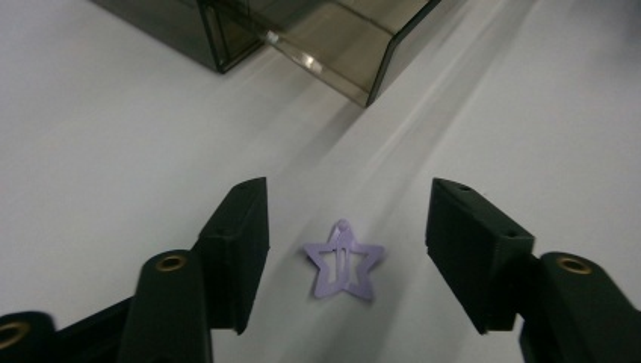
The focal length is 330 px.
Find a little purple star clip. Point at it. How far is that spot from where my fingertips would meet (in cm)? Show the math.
Where the fingertips would meet: at (348, 203), depth ≈ 11.4 cm
Little purple star clip: at (340, 245), depth ≈ 12.3 cm
Ahead = object depth - fingertip depth = 12.3 - 11.4 = 0.9 cm
Right of the fingertips ≈ -0.2 cm
Down from the fingertips ≈ 1.7 cm
Straight-line distance = √(ahead² + right² + down²) = √(0.9² + (-0.2)² + 1.7²) = 1.9 cm
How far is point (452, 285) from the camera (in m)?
0.08
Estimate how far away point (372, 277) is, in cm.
11.9
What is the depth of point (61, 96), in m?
0.16
